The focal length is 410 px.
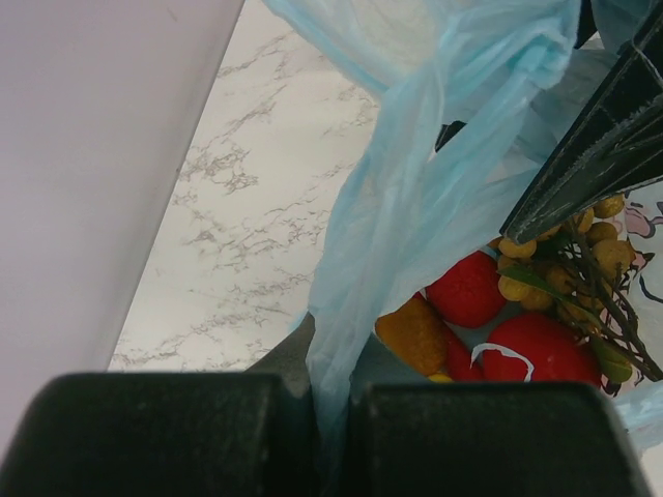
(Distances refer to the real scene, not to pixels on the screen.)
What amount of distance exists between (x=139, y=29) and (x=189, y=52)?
8.1 cm

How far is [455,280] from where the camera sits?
328mm

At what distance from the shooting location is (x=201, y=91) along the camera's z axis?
0.602 metres

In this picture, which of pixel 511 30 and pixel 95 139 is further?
pixel 95 139

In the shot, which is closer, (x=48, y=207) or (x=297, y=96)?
(x=48, y=207)

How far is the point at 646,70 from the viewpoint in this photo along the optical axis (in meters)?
0.087

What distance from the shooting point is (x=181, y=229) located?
53.5 centimetres

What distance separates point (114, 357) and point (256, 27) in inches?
19.97

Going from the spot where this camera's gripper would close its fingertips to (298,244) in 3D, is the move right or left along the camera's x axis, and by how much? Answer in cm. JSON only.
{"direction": "left", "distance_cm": 4.2}

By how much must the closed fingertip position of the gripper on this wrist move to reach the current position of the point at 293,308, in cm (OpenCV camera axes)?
(-4.5, 4.4, 28.7)

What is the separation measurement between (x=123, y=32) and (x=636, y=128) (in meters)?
0.570

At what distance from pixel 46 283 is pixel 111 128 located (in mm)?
197

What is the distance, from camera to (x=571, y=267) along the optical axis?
274 millimetres

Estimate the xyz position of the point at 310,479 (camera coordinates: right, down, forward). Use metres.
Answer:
(-0.004, 0.037, 0.065)

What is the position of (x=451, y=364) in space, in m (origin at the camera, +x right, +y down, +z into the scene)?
(0.098, 0.100, 0.351)

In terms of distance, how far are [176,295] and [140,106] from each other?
0.252 m

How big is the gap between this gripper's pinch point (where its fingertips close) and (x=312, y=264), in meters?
0.296

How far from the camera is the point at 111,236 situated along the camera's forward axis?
0.513 metres

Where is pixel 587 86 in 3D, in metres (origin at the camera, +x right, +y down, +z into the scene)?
(0.082, -0.053, 0.131)

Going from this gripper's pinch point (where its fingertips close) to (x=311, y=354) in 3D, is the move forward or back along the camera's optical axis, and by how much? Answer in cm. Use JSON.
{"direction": "back", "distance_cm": 6.0}

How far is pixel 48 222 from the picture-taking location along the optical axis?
44.5 cm

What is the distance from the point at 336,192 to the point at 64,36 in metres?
0.338

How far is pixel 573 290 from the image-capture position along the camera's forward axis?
0.900 feet

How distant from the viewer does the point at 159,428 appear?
0.031m

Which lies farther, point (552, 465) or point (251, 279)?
point (251, 279)

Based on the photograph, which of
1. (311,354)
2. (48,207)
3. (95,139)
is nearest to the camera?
(311,354)

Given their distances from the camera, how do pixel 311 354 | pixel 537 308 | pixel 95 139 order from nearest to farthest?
pixel 311 354 → pixel 537 308 → pixel 95 139
